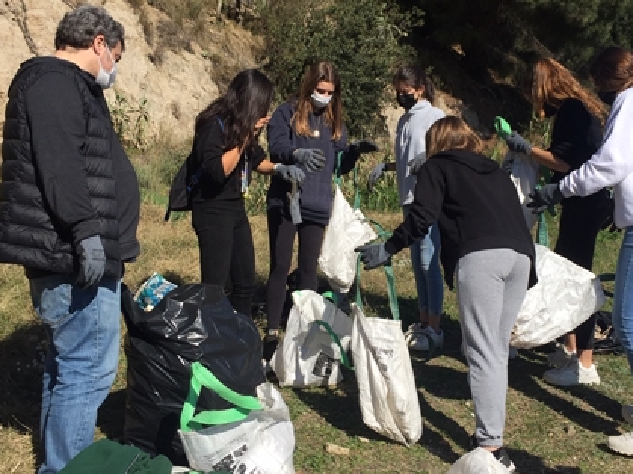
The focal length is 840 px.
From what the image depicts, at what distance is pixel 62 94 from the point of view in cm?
292

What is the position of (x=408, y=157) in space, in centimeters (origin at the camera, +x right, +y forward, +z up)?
(56, 512, 49)

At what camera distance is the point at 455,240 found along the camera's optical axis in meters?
3.54

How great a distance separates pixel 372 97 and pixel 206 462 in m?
12.3

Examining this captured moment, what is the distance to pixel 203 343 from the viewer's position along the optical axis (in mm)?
3393

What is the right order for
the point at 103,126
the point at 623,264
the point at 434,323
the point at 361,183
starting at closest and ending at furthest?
the point at 103,126 → the point at 623,264 → the point at 434,323 → the point at 361,183

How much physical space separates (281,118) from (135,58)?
8.65m

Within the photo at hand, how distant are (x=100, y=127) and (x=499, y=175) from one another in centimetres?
166

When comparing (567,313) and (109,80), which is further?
(567,313)

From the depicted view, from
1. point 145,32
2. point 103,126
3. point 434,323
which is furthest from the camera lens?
point 145,32

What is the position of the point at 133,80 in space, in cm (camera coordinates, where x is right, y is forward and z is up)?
(-274, 1281, 235)

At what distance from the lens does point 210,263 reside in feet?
14.4

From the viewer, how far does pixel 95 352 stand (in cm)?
319

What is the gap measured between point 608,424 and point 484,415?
112 cm

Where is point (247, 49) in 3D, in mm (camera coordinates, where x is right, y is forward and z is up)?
(-1243, 15170, 3375)

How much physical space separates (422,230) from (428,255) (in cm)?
168

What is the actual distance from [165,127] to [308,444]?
9361 millimetres

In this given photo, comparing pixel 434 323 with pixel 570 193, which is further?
pixel 434 323

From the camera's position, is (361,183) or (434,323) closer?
(434,323)

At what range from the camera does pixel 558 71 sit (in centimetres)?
441

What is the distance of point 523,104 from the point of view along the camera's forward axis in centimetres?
2149

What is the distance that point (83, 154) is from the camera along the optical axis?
3.03 metres

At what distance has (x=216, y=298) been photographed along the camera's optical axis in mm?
3601
